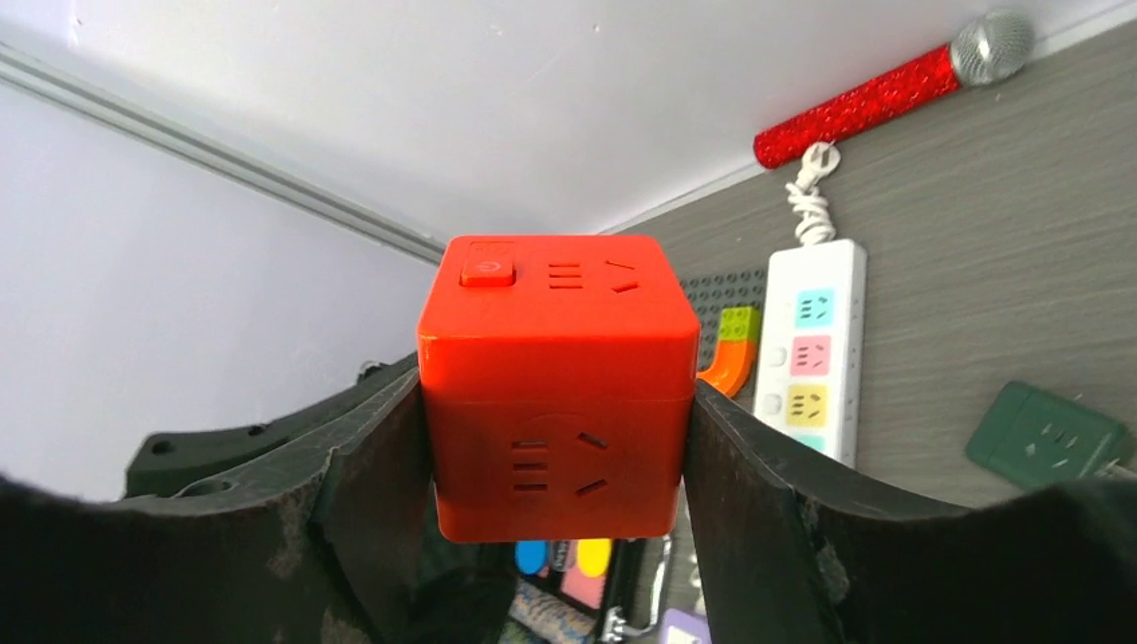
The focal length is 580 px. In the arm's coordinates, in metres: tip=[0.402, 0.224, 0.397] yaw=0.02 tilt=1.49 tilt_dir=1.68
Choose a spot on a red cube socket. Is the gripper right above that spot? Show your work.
Red cube socket: at (558, 325)
Where the gripper would land: (1016, 564)
Error right in the picture: about 0.026 m, after correcting for the viewing angle (in raw pixels, the point is left of the landing spot)
Error up in the picture: about -0.003 m
Picture right, in the arm's axes = (cos(yaw), sin(yaw)) = (cos(0.02), sin(0.02)) = (1.000, 0.020)
Picture up, in the arm's axes = (-sin(yaw), cos(yaw)) = (-0.020, 1.000)
Move = error right * picture right + error up * picture up = 0.026 * (1.000, 0.020) + (-0.003) * (-0.020, 1.000) = (0.026, -0.002) m
Target = tip + move = (0.402, 0.224) + (0.026, -0.002) = (0.428, 0.222) m
Distance to move = sqrt(0.026^2 + (-0.002)^2) = 0.026 m
Lined up (within 0.02 m)? 0.026 >= 0.02, so no
